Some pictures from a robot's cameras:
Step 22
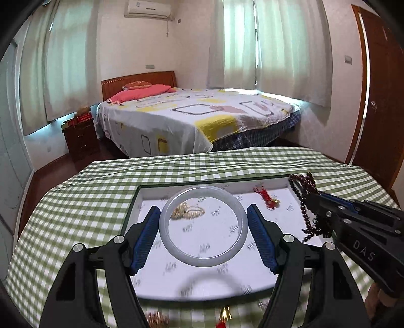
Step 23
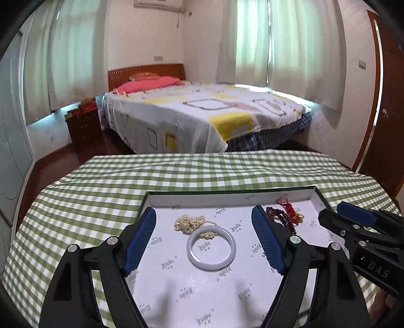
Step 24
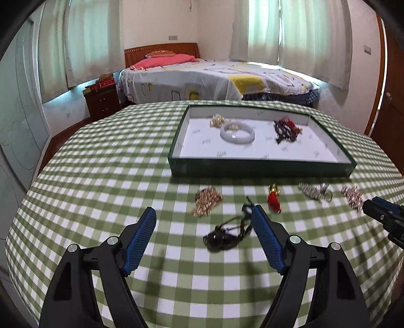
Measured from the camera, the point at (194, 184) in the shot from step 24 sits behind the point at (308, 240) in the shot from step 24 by 2.9 inches.
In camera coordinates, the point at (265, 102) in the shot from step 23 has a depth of 38.2 inches.
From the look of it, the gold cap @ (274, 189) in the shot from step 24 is 7.5 inches from the camera.
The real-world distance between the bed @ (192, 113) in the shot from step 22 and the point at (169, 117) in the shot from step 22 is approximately 4.3 inches.
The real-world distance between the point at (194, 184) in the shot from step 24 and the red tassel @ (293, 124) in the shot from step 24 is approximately 11.4 inches.
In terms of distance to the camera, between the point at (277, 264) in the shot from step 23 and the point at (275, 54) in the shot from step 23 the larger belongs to the point at (275, 54) in the shot from step 23.
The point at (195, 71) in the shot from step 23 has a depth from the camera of 87.8 inches.
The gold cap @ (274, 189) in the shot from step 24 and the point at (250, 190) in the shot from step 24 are 1.3 inches apart.
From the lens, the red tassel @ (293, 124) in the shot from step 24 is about 12.7 inches away.
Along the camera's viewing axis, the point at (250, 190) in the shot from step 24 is 7.8 inches out.
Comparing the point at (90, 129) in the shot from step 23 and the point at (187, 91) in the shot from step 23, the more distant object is the point at (90, 129) in the shot from step 23.
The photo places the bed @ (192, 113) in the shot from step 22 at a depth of 26.1 inches.
